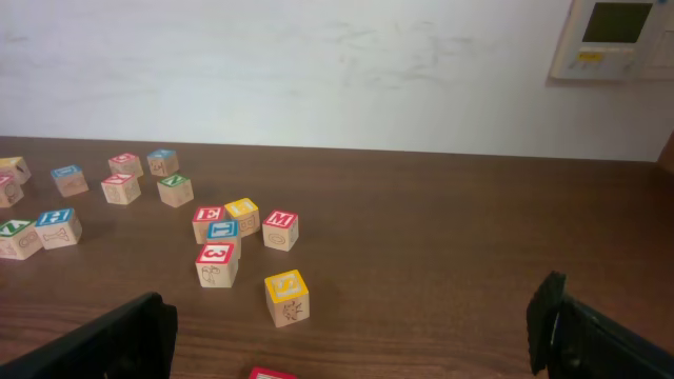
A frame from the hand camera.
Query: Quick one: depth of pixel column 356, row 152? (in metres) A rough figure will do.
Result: Depth: 0.62 metres.
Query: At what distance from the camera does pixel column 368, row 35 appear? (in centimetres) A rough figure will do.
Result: Around 53 centimetres.
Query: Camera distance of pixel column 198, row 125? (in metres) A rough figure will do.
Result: The camera is 0.62 metres from pixel column 198, row 125.
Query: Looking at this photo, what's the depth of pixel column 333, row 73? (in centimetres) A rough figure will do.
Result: I'd estimate 56 centimetres.
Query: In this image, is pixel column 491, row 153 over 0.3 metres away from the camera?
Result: yes
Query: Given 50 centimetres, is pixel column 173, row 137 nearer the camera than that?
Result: no
